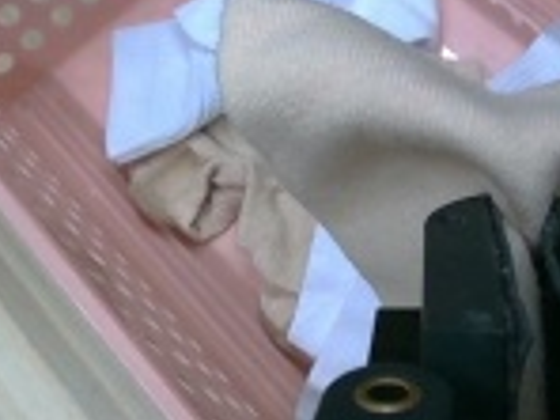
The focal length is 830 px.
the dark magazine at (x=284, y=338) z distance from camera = Not in view
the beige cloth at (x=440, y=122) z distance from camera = 4.3 inches
